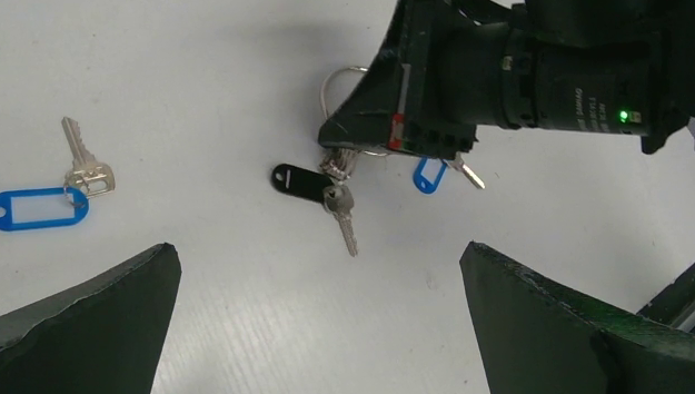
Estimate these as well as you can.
Operator: What is the true 3D distance from the loose key @ <81, 151> to the black tag @ <300, 180>?
Robot: around 0.139m
Operator: So which is further, the black tag @ <300, 180> or the loose key @ <81, 151>?
Robot: the black tag
Operator: Of point <277, 140> and the blue tag @ <33, 207>, which sits deeper in the scene?
Robot: point <277, 140>
Operator: Guess how far point <149, 338> is from the lens.
Robot: around 0.123m
Operator: What distance separates point <286, 380> from the camera?
Robot: around 0.286m
Operator: I want to know how far point <120, 314> is from the camera.
Robot: around 0.105m
Operator: So how far away from us is point <678, 301> in this picture?
Robot: around 0.511m
Operator: What is the direct line distance between point <28, 174> and the blue tag @ <33, 207>?
Robot: around 0.020m
